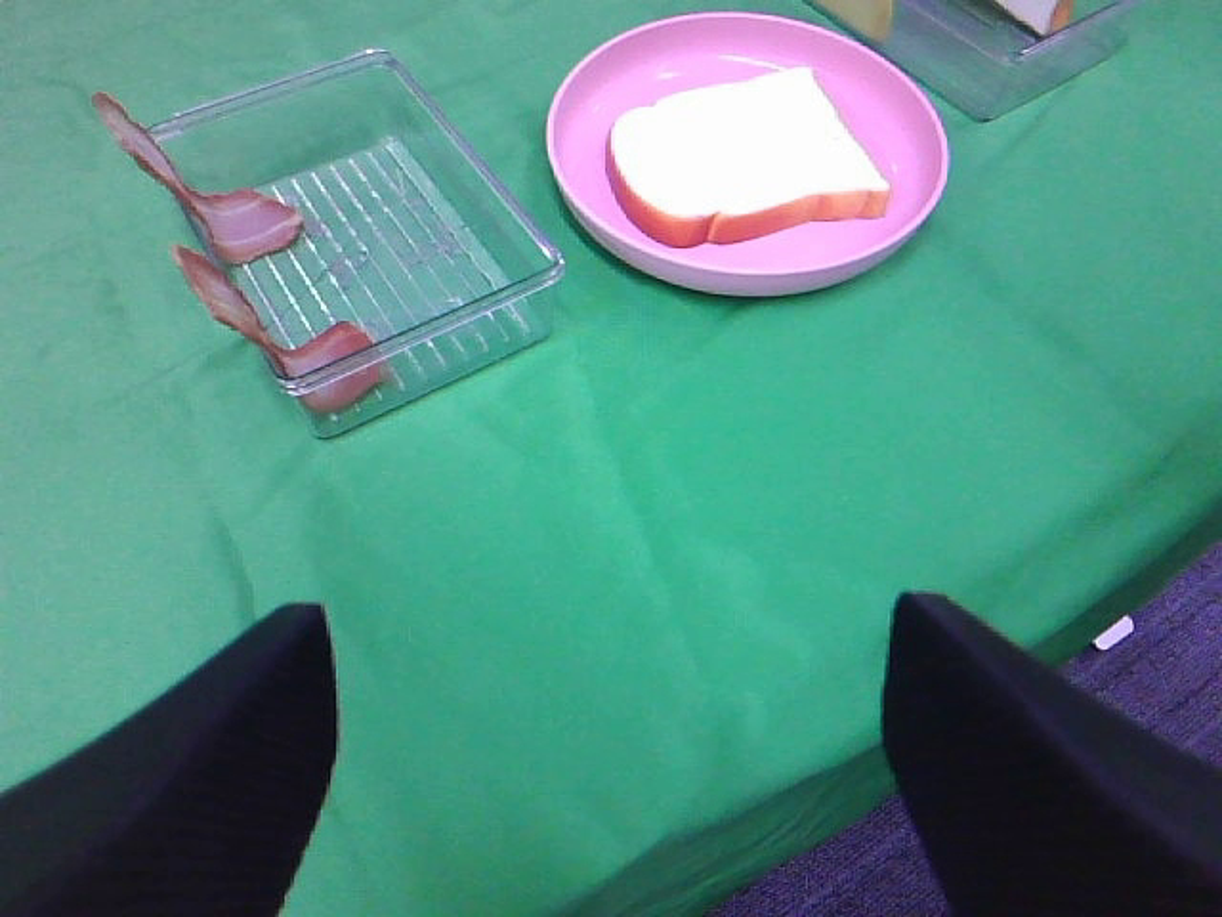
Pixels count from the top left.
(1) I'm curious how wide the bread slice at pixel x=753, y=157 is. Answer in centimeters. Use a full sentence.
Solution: The bread slice at pixel x=753, y=157 is roughly 13.2 cm across.
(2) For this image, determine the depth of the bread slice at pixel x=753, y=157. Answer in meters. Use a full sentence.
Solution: The estimated depth of the bread slice at pixel x=753, y=157 from the camera is 0.493 m.
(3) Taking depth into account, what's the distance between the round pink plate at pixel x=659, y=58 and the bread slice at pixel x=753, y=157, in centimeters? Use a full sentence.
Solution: From the round pink plate at pixel x=659, y=58 to the bread slice at pixel x=753, y=157 it is 10.6 cm.
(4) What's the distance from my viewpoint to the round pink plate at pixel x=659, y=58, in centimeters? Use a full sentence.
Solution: The distance between the lens and the round pink plate at pixel x=659, y=58 is 55.3 cm.
